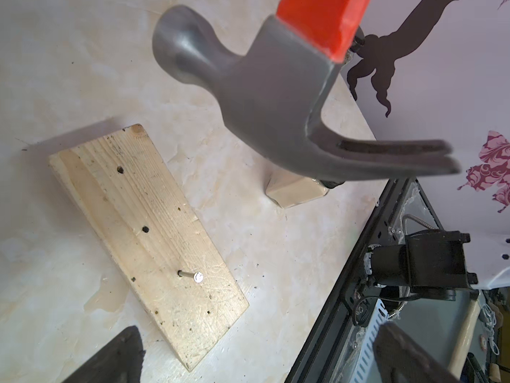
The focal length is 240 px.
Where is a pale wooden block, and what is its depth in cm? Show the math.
Position in the image: (115, 176)
Opposite edges: (92, 141), (222, 335)
Size in the image = √((222 - 92)² + (335 - 141)²) = 234 px
Physical size ≈ 20.0 cm
Depth = focal length · physical size / size in the image = 240 · 20.0 / 234 = 20.5 cm
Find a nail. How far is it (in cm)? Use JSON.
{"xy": [197, 276], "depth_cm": 22.3}
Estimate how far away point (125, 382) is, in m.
0.084
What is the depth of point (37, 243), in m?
0.201
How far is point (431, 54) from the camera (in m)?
0.483
